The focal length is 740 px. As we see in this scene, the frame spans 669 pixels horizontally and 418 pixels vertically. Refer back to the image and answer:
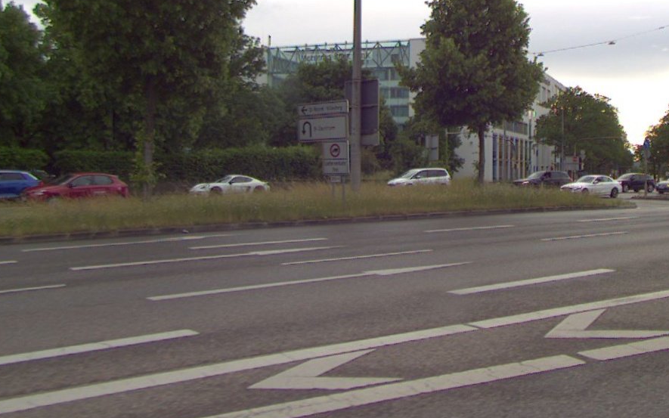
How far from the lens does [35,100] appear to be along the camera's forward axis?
3988 centimetres

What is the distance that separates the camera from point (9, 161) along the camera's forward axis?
128 ft

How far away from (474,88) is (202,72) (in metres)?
11.3

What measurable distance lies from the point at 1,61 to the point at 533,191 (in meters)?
26.8

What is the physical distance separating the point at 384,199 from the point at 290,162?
31543 millimetres

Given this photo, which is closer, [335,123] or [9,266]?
[9,266]

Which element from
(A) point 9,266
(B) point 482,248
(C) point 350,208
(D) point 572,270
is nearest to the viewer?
(D) point 572,270

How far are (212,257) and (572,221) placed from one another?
9010mm

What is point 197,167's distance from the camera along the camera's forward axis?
4689 cm

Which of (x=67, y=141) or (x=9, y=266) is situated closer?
(x=9, y=266)

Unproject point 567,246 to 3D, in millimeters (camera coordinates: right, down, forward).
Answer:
(3764, 571, 11835)

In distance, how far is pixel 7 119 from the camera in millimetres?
46676

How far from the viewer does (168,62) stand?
21.2 meters

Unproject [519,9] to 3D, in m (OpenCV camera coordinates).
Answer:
(7.69, -7.91, 29.77)

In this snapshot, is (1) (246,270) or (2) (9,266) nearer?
(1) (246,270)

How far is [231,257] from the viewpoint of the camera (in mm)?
11186

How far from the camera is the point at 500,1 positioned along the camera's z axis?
91.9 ft

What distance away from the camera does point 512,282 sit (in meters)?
8.17

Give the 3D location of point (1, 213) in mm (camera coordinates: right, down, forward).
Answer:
(-7237, 62, 16983)

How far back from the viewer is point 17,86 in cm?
3936

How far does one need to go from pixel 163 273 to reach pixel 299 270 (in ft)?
5.61

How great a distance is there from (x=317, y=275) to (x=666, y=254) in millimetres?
5125

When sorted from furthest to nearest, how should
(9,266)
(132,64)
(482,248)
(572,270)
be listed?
(132,64), (482,248), (9,266), (572,270)
